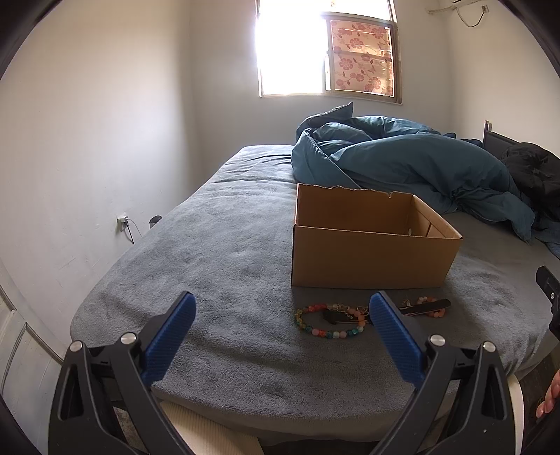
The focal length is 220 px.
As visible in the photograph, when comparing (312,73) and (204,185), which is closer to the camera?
(204,185)

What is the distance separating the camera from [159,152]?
4.806 ft

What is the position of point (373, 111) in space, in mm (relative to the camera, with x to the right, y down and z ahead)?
(939, -1242, 1737)

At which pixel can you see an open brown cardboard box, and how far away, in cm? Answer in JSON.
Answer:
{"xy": [371, 257], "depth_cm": 31.7}

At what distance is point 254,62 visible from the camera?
1575mm

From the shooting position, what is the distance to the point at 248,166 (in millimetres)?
1067

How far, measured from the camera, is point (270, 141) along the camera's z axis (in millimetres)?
2045

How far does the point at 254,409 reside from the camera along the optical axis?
0.182 m

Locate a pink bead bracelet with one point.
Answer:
(422, 300)

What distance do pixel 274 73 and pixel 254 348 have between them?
7.380 feet

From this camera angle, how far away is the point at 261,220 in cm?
57.6

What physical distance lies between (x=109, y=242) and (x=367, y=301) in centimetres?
138.3

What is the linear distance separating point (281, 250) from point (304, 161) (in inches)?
19.56

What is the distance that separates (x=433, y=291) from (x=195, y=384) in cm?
42.7

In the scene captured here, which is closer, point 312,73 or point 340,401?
point 340,401

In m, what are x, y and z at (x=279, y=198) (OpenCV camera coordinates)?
(0.000, -0.128, 0.730)

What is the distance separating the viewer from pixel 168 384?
19.5cm

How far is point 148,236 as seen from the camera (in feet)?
1.648

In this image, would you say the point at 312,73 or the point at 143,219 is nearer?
the point at 143,219

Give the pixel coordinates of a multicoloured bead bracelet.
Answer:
[327, 324]
